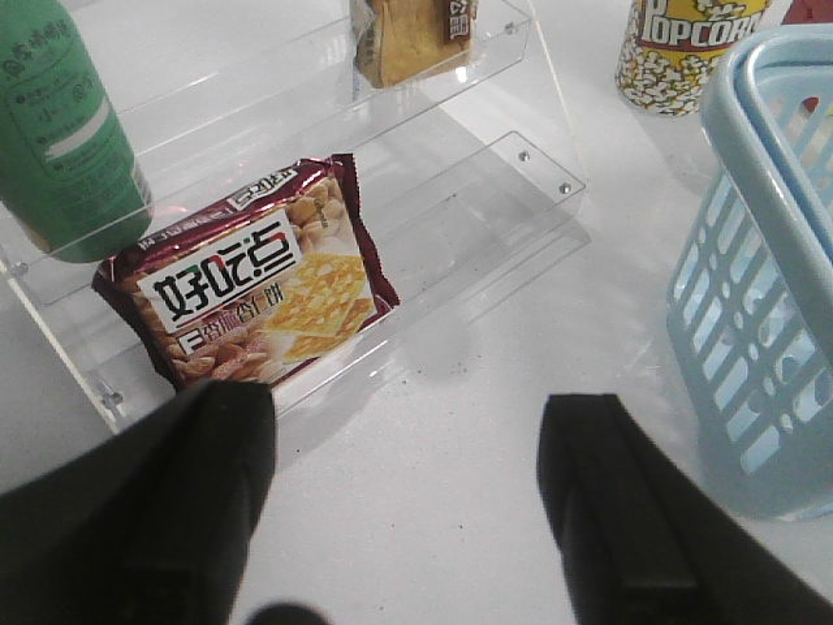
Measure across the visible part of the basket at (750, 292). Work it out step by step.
Real size ≈ 25.4 cm
Edge pixels: (750, 38), (750, 513)
Size in the image = 513 − 38 = 475 px
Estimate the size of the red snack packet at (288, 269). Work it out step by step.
Real size ≈ 13.4 cm
Edge pixels: (145, 343), (366, 230)
Size in the image = √((366 − 145)² + (343 − 230)²) = 248 px
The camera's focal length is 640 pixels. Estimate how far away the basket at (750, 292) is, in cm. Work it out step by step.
Distance = focal length × real size ÷ size in the image = 640 × 25.4 ÷ 475 = 34.2 cm
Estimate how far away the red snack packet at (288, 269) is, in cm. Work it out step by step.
Distance = focal length × real size ÷ size in the image = 640 × 13.4 ÷ 248 = 34.6 cm
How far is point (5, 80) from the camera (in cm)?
24.9
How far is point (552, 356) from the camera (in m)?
0.42
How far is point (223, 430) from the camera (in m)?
0.10
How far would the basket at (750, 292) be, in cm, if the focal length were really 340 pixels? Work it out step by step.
Distance = focal length × real size ÷ size in the image = 340 × 25.4 ÷ 475 = 18.2 cm
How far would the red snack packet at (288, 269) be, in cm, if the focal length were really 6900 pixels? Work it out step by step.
Distance = focal length × real size ÷ size in the image = 6900 × 13.4 ÷ 248 = 372.8 cm
